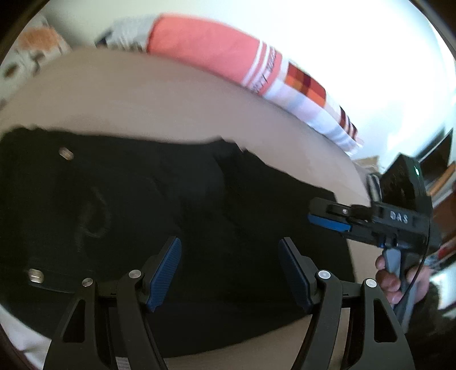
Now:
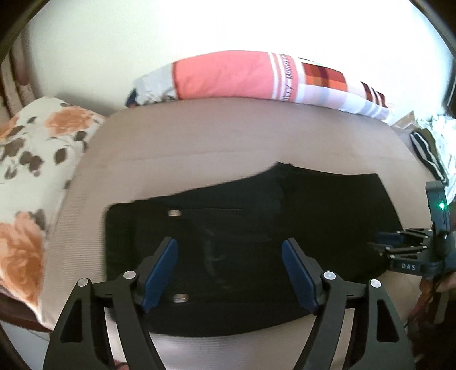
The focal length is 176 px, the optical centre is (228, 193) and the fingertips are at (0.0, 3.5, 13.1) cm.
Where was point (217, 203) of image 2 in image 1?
[127, 159]
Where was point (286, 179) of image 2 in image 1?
[228, 160]
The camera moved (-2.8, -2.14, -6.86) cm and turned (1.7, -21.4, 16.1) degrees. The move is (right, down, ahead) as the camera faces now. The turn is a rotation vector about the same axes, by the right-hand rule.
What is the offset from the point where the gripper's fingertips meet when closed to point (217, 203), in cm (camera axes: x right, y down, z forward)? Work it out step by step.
Same point in image 1: (127, 159)
Lens distortion: too large to triangulate
Depth ~ 24.8 cm
Right of the camera = (x - centre x) * depth / focal length = (217 - 228) * 24.8 / 176 = -1.6 cm
Down from the camera = (y - centre y) * depth / focal length = (203 - 193) * 24.8 / 176 = 1.4 cm
From the fingertips = (right, down, depth) - fingertips = (-1.6, 1.4, 24.8) - (0.0, 3.5, 13.1) = (-1.6, -2.1, 11.7) cm
If I closed now, would that point be between the fingertips? no
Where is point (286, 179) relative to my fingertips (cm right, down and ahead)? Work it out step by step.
Same point in image 1: (228, 160)
Lens distortion: small
With the camera's turn undone = (228, 160) rotated by (-1.7, 21.4, -16.1) degrees = (286, 155)
Parallax in y = 155 - 179 = -24 px
Pixels from centre = 155 - 193 = -38 px
Depth = (focal length * move down - pixels from centre * move ahead) / parallax = (176 * (-2.14) - (-38) * (-6.86)) / (-24) = (-376.64 - 260.68) / (-24) = -637.32 / (-24) = 26.6 cm
Right of the camera ~ 9.0 cm
Down from the camera ~ -2.1 cm
From the fingertips = (right, down, depth) - fingertips = (9.0, -2.1, 26.6) - (0.0, 3.5, 13.1) = (9.0, -5.6, 13.5) cm
If I closed now, would that point be between the fingertips? no
